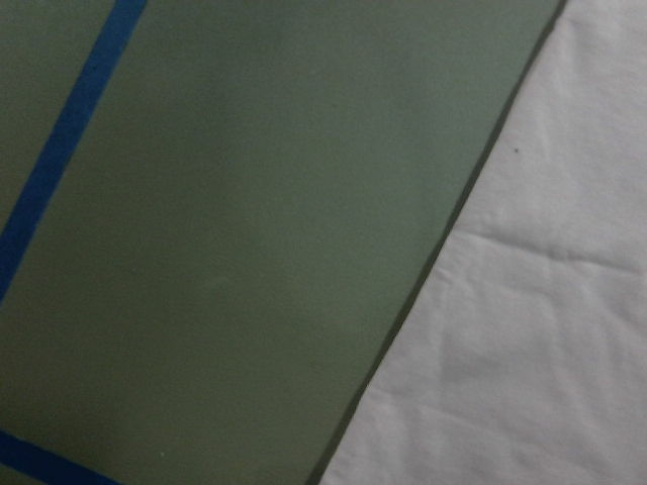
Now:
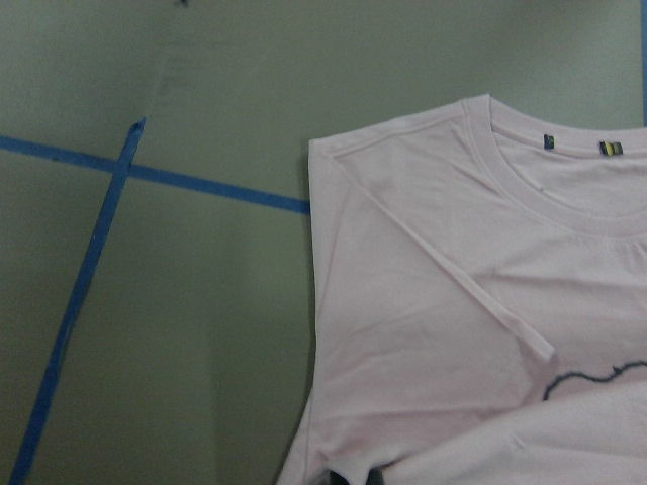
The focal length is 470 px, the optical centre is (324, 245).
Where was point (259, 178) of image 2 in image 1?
out of view
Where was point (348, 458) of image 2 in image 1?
out of view
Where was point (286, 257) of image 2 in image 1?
out of view
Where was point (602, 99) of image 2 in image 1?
out of view
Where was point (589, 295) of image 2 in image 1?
out of view
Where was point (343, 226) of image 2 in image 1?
out of view
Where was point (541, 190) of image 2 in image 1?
out of view
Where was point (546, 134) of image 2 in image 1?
out of view
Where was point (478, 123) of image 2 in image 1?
out of view
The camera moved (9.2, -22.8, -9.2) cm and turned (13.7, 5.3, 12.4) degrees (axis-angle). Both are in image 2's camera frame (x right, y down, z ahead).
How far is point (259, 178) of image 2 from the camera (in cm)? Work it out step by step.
In image 1: out of view, so can't triangulate
Estimated depth ≈ 35.1 cm
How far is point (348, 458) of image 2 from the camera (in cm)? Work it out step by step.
In image 1: out of view, so can't triangulate
Estimated depth ≈ 29.0 cm
